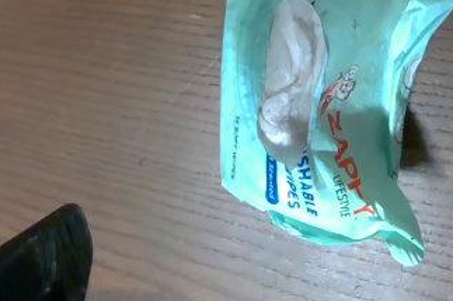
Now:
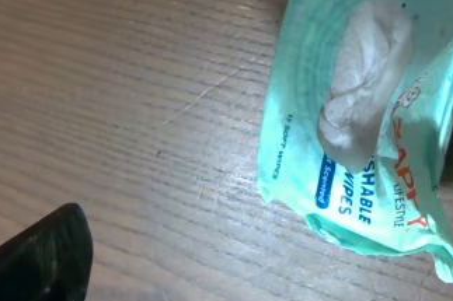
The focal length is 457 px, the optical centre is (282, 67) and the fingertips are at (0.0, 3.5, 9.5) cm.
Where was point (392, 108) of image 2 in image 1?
[321, 103]
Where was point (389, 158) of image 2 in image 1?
[326, 151]
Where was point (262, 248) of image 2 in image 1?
[247, 243]
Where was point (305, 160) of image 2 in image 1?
[253, 159]
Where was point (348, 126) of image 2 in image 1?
[286, 123]
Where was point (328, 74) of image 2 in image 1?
[262, 75]
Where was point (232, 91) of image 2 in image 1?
[197, 97]
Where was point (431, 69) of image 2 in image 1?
[362, 59]
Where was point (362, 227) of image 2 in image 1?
[313, 219]
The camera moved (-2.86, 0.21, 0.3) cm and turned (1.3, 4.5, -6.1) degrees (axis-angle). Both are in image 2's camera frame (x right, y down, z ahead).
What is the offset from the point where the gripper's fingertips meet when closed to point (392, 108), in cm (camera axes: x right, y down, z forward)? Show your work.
Match in image 1: (321, 103)
Lens distortion: small
Corrected for the turn = (321, 103) rotated by (-1.3, -4.5, 6.1) degrees = (281, 115)
Parallax in x = 281 - 392 = -111 px
Pixels from centre = 281 - 282 = -1 px
Depth = (focal length · move right - pixels from centre · move ahead) / parallax = (457 · (-2.86) - (-1) · 0.3) / (-111) = (-1307.02 - (-0.3)) / (-111) = -1306.72 / (-111) = 11.8 cm
Right of the camera = (x - centre x) · depth / focal length = (392 - 282) · 11.8 / 457 = 2.8 cm
Down from the camera = (y - centre y) · depth / focal length = (108 - 67) · 11.8 / 457 = 1.1 cm
From the fingertips = (right, down, depth) - fingertips = (2.8, 1.1, 11.8) - (0.0, 3.5, 9.5) = (2.8, -2.4, 2.3) cm
Between the fingers? no
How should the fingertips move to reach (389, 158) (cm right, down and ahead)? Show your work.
Match in image 1: (326, 151)
Lens distortion: small
Corrected for the turn = (326, 151) rotated by (-1.3, -4.5, 6.1) degrees = (280, 164)
Parallax in x = 280 - 389 = -109 px
Pixels from centre = 280 - 282 = -2 px
Depth = (focal length · move right - pixels from centre · move ahead) / parallax = (457 · (-2.86) - (-2) · 0.3) / (-109) = (-1307.02 - (-0.6)) / (-109) = -1306.42 / (-109) = 12.0 cm
Right of the camera = (x - centre x) · depth / focal length = (389 - 282) · 12.0 / 457 = 2.8 cm
Down from the camera = (y - centre y) · depth / focal length = (158 - 67) · 12.0 / 457 = 2.4 cm
From the fingertips = (right, down, depth) - fingertips = (2.8, 2.4, 12.0) - (0.0, 3.5, 9.5) = (2.8, -1.1, 2.5) cm
Between the fingers? no
